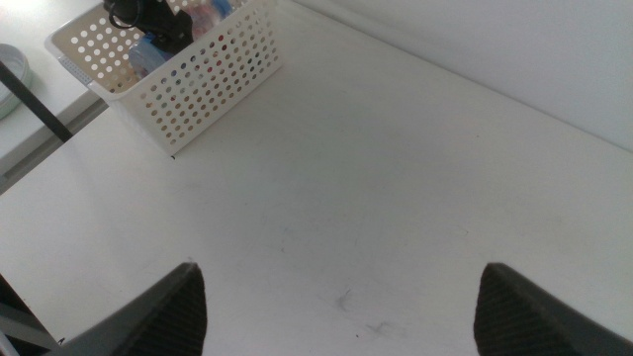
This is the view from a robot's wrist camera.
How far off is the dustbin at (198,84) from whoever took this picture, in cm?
58.8 cm
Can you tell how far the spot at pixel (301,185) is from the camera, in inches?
23.1 in
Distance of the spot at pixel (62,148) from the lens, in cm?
66.9 cm
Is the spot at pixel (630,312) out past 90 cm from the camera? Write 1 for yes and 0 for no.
0
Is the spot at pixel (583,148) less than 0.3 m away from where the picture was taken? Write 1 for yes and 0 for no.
0
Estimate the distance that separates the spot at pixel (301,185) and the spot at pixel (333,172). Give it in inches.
1.8 in
